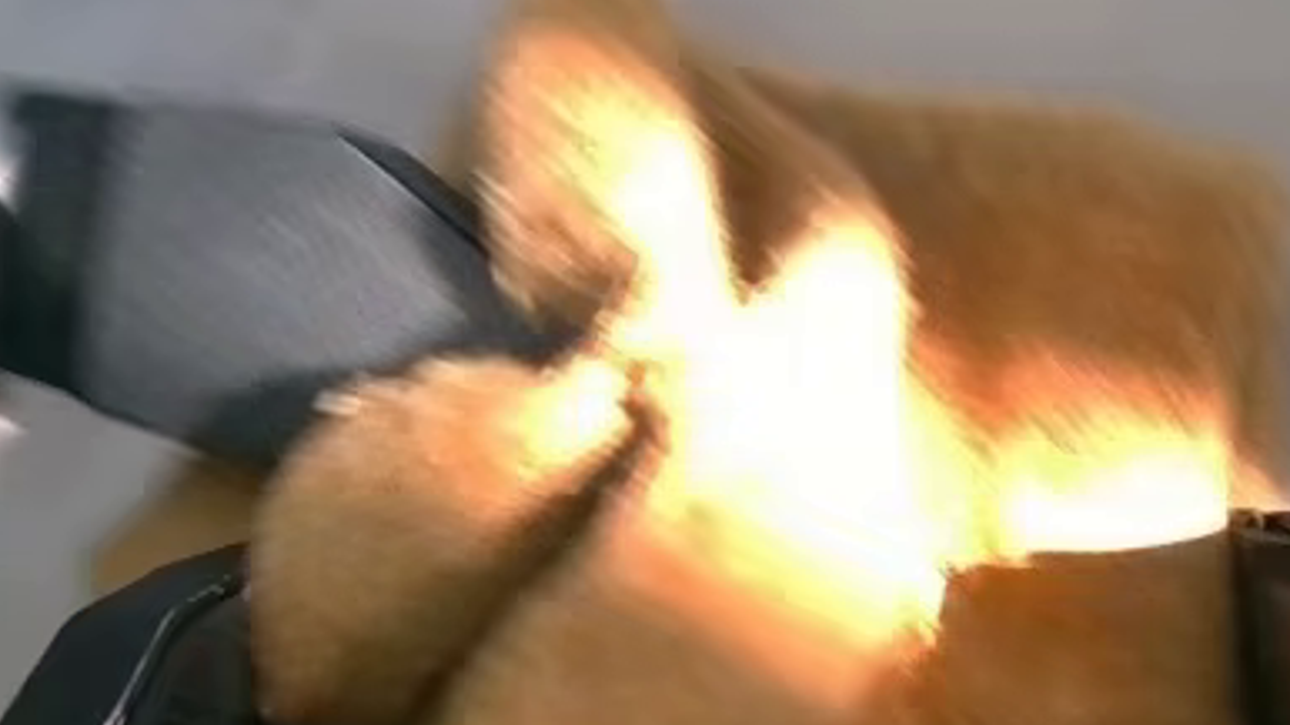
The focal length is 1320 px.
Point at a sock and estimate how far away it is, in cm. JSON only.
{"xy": [950, 479], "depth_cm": 9.4}
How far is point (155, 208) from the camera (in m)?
0.117
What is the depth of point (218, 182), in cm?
11.5
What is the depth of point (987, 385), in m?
0.097
